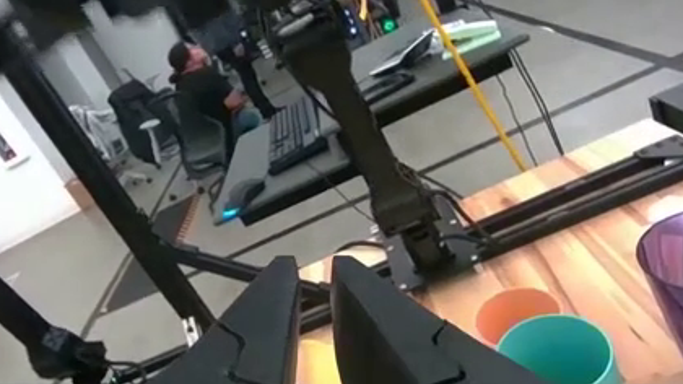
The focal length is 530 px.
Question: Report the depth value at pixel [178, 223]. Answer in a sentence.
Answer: Pixel [178, 223] has a depth from the camera of 405.0 centimetres.

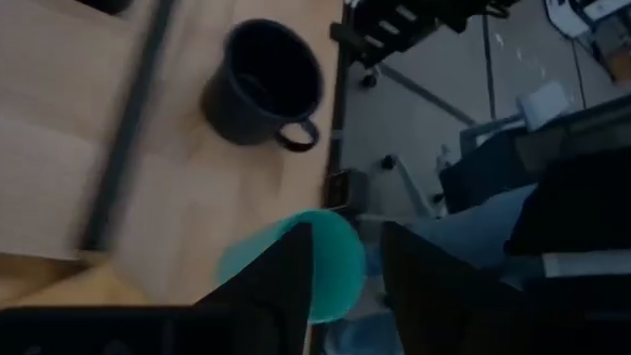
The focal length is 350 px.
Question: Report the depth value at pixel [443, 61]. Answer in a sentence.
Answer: Pixel [443, 61] has a depth from the camera of 223.6 centimetres.

